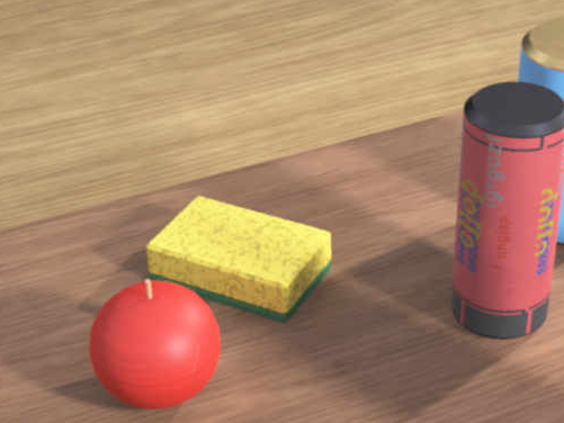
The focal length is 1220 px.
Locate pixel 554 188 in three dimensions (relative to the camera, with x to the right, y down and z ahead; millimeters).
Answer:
(137, -12, 614)

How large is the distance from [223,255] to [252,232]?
28 millimetres

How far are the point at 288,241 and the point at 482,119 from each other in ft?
0.499

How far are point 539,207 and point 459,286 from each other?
7.0cm

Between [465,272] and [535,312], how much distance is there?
44mm

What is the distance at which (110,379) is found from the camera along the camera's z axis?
23.62 inches

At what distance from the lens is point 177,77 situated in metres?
2.586

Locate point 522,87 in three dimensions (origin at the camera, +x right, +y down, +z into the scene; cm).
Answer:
(12.2, -6.3, 62.2)

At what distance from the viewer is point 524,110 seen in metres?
0.602

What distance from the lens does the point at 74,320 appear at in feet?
2.263

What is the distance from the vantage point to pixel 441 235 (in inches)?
29.43

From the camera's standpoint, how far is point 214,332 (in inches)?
24.11

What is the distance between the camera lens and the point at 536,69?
68.1cm

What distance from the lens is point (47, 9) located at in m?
2.888

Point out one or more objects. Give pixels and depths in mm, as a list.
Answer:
- sponge [241,258]: 688 mm
